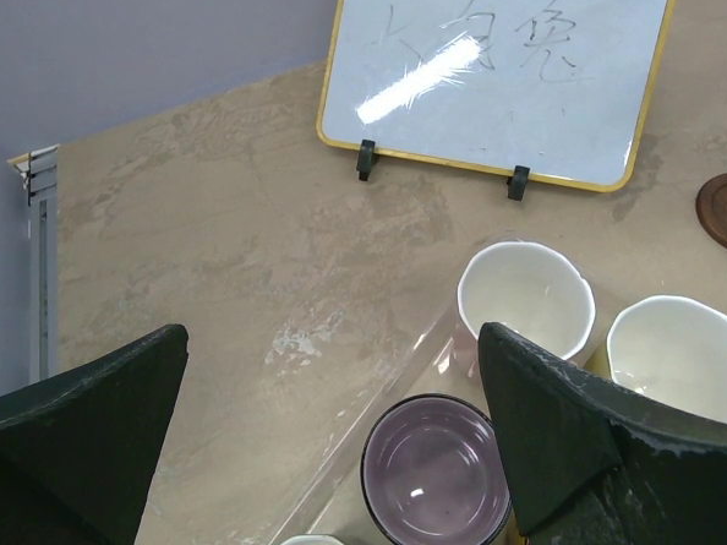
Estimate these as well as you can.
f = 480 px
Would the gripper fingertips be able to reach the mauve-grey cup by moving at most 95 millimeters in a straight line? Nope.
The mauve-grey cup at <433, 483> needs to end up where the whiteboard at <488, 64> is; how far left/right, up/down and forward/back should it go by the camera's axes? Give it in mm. Right: 75 millimeters, up: 321 millimeters, forward: 144 millimeters.
